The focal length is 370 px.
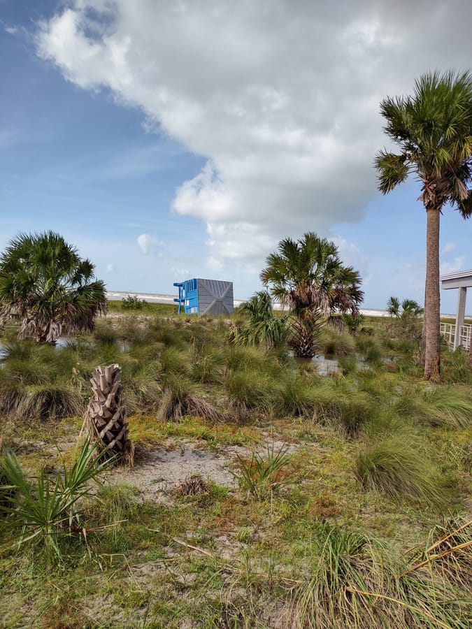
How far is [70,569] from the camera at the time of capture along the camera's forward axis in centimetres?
263

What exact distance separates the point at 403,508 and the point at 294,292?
10870 mm

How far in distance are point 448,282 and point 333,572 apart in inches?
758

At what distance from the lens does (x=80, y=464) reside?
3.16 meters

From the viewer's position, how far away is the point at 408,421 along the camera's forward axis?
6.33 meters

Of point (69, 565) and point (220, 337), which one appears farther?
point (220, 337)

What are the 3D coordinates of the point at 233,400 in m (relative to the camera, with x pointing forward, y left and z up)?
(7.04, 0.05, -1.62)

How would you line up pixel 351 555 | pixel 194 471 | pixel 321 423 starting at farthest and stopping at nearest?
pixel 321 423 > pixel 194 471 > pixel 351 555

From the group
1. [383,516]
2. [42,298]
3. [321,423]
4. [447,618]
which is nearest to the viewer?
[447,618]

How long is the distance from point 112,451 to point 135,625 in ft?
7.89

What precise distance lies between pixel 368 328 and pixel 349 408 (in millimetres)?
18802

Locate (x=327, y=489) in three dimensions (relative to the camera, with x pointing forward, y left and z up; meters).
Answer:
(4.13, -1.01, -1.93)

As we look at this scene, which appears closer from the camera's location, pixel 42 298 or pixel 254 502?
pixel 254 502

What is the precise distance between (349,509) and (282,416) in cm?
324

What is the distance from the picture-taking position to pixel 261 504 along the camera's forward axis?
368 centimetres

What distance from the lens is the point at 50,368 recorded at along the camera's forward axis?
7.61m

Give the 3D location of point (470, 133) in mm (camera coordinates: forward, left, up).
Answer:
(10336, -6467, 5009)

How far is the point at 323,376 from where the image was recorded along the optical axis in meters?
9.61

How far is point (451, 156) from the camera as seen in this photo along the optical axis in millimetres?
10211

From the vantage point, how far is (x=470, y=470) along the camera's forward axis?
4820mm

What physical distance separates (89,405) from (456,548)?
3777 millimetres

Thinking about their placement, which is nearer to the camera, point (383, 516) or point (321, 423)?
point (383, 516)

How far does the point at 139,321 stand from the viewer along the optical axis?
19.8 m
